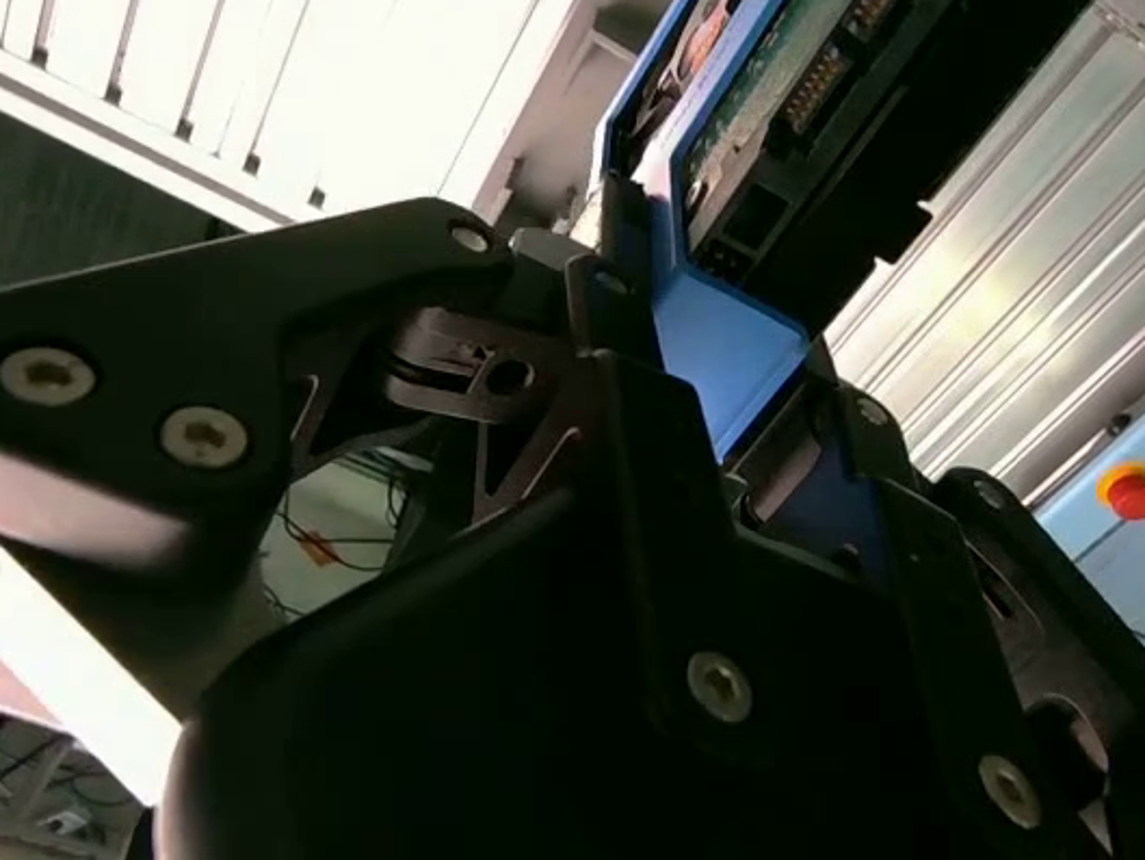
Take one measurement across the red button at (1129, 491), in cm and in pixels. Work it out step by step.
Real size ≈ 3.6 cm
Edge pixels: (1129, 462), (1129, 520)
Size in pixels = 520 - 462 = 58 px
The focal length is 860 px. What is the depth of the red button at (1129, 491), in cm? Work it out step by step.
Depth = focal length · real size / size in pixels = 860 · 3.6 / 58 = 53.4 cm
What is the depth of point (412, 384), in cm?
10.4
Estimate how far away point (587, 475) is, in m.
0.09
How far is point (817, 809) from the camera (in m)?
0.07
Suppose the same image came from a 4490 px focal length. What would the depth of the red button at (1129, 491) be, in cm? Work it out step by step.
Depth = focal length · real size / size in pixels = 4490 · 3.6 / 58 = 278.7 cm
